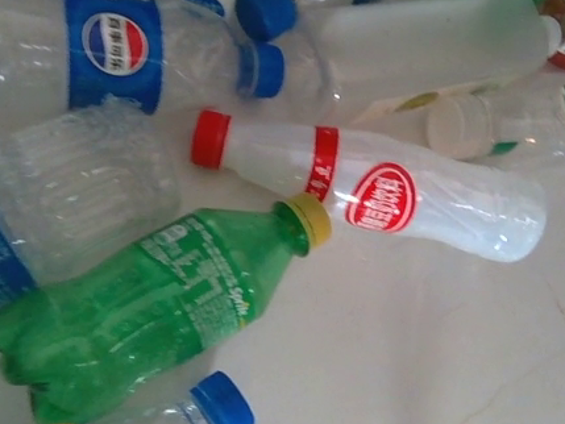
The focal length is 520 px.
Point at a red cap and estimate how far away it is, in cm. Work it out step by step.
Pixel: (214, 124)
Endpoints: (203, 167), (215, 112)
Size in the image = sqrt((215 - 203)^2 + (167 - 112)^2) = 56 px
Real size: about 3.0 cm
Distance from the camera = focal length * real size / size in the image = 520 * 3.0 / 56 = 27.9 cm
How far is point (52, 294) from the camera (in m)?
0.213
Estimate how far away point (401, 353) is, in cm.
31.9
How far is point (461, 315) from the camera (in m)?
0.341
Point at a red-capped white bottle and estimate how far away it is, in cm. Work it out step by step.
Pixel: (378, 183)
Endpoints: (193, 136), (544, 224)
Size in the image = sqrt((544 - 193)^2 + (224 - 136)^2) = 362 px
Real size: about 20.2 cm
Distance from the camera = focal length * real size / size in the image = 520 * 20.2 / 362 = 29.0 cm
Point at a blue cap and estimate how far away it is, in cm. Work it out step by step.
Pixel: (223, 404)
Endpoints: (208, 418), (241, 393)
Size in the image = sqrt((241 - 208)^2 + (418 - 393)^2) = 41 px
Real size: about 1.8 cm
Distance from the camera = focal length * real size / size in the image = 520 * 1.8 / 41 = 22.8 cm
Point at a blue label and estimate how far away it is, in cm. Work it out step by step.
Pixel: (115, 29)
Endpoints: (69, 49), (162, 49)
Size in the image = 162 - 69 = 93 px
Real size: about 4.0 cm
Distance from the camera = focal length * real size / size in the image = 520 * 4.0 / 93 = 22.4 cm
